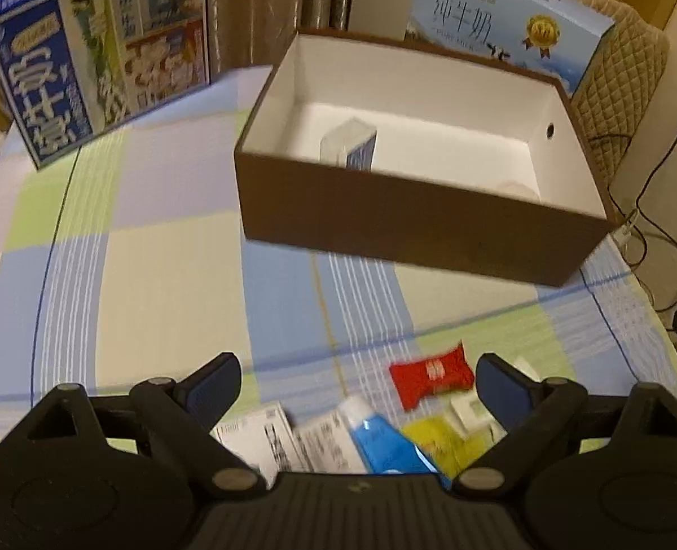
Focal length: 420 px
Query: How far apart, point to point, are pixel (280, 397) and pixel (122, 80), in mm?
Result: From pixel (280, 397) to pixel (122, 80) it is 427 mm.
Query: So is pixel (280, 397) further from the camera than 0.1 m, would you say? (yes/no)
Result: Yes.
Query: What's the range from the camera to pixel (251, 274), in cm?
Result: The z-distance from the camera to pixel (251, 274) is 39.8 cm.
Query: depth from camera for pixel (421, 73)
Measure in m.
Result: The estimated depth of pixel (421, 73) from the camera is 0.480 m.
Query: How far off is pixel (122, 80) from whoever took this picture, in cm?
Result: Pixel (122, 80) appears at a camera distance of 44.3 cm.
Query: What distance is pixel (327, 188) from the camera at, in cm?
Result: The camera sees pixel (327, 188) at a depth of 33.8 cm.
